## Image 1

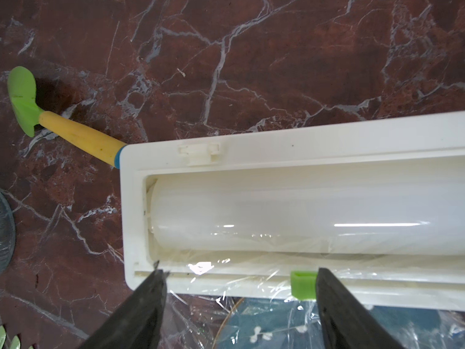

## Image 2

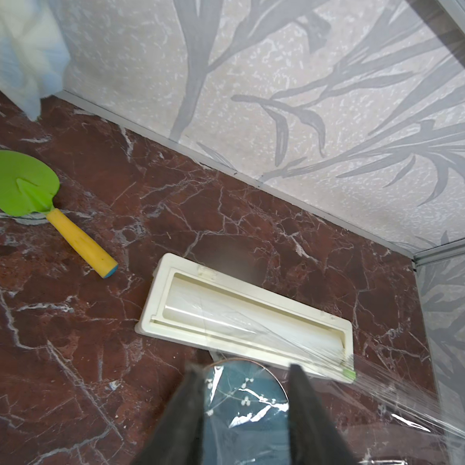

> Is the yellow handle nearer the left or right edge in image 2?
left
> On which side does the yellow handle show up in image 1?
left
